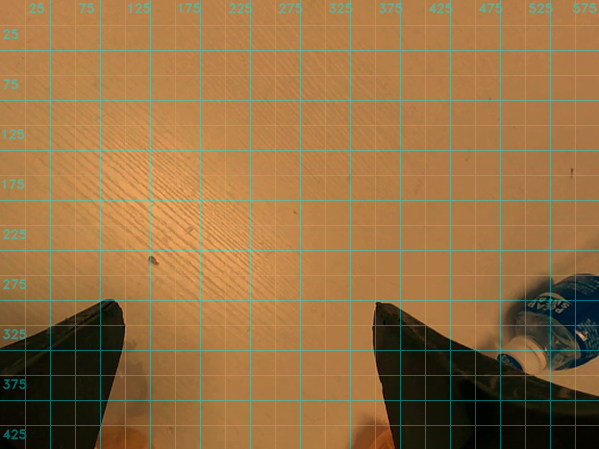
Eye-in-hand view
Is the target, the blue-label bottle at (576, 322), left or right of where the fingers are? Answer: right
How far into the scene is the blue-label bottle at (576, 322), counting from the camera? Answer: 35.1 cm
